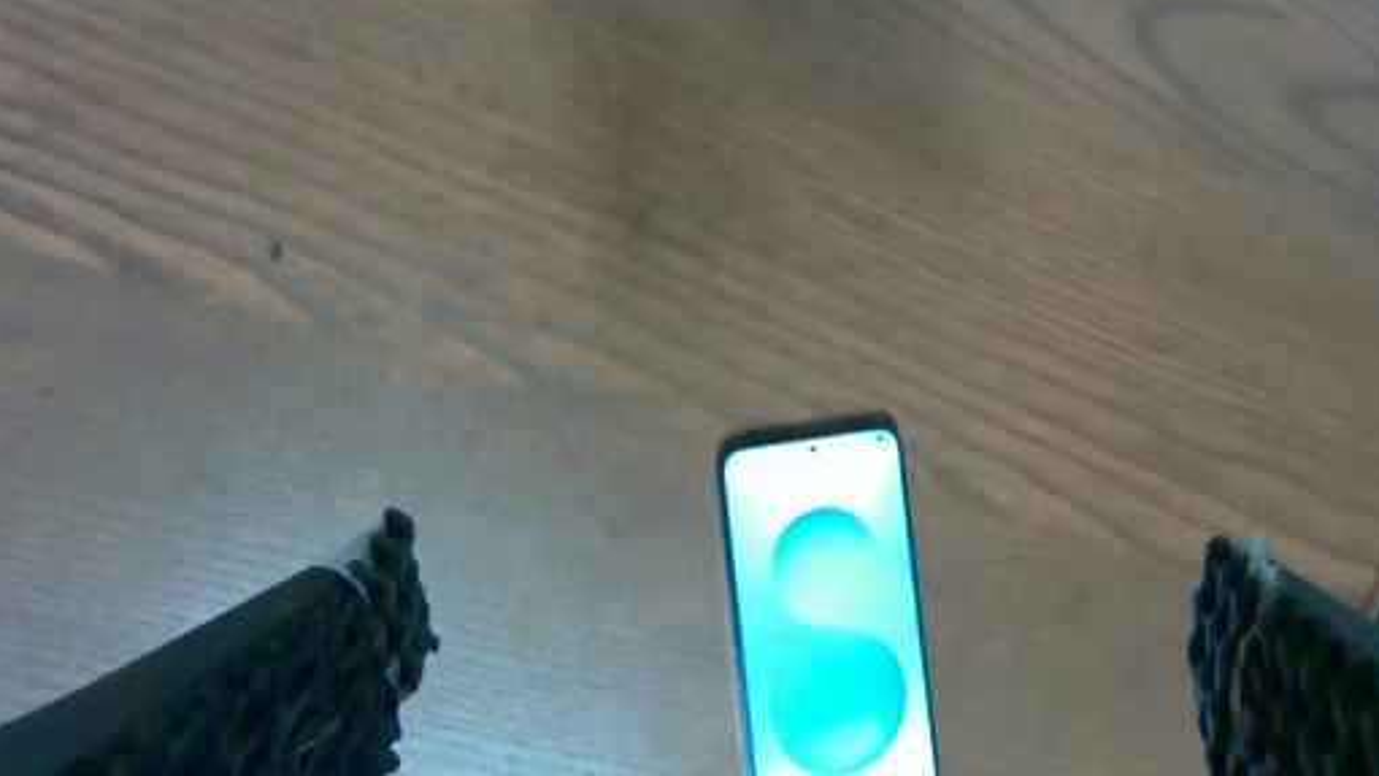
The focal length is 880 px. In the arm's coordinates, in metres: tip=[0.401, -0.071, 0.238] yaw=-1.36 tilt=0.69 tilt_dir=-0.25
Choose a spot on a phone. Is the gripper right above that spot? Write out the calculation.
Phone: at (815, 477)
Spot straight below the gripper: (583, 474)
Offset right in the picture ≈ 0.087 m
Offset up in the picture ≈ -0.001 m
Picture right, in the arm's axes = (cos(yaw), sin(yaw)) = (cos(-1.36), sin(-1.36)) = (0.209, -0.978)
Picture up, in the arm's axes = (-sin(yaw), cos(yaw)) = (0.978, 0.209)
Move = offset right × picture right + offset up × picture up = 0.087 × (0.209, -0.978) + (-0.001) × (0.978, 0.209) = (0.017, -0.085) m
Goal = tip + move = (0.401, -0.071) + (0.017, -0.085) = (0.418, -0.156) m
Length of the move = √(0.017² + (-0.085)²) = 0.087 m
Lined up (within 0.02 m)? 0.087 ≥ 0.02, so no
